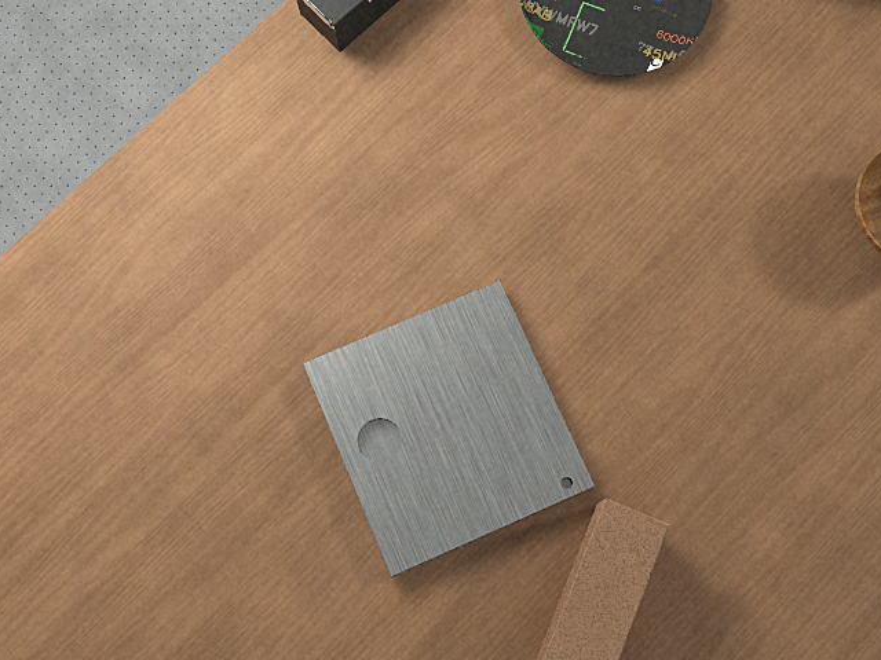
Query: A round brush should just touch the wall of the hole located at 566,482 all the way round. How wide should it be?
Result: Approximately 0.008 m
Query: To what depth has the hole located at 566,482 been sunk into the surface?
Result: Approximately 0.011 m
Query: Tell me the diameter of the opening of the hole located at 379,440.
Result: Approximately 0.028 m
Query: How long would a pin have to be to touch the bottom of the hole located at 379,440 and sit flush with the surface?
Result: Approximately 0.005 m
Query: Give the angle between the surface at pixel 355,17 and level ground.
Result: Approximately 89°
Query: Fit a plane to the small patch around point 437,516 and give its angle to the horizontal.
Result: Approximately 0°
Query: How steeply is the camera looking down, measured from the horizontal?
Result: Approximately 77°
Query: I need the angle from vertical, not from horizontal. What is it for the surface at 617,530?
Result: Approximately 90°
